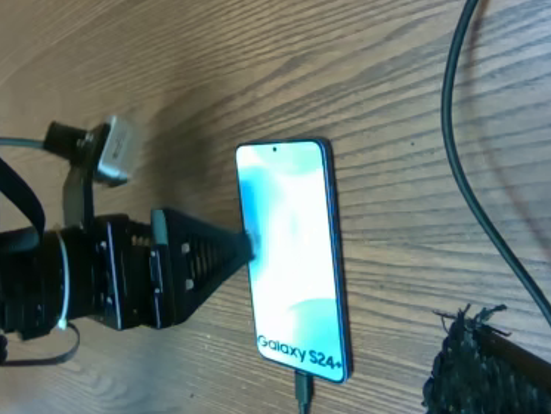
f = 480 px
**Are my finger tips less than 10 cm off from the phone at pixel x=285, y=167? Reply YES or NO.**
NO

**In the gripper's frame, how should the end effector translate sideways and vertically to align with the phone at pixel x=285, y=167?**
4.3 cm to the right, 5.9 cm down

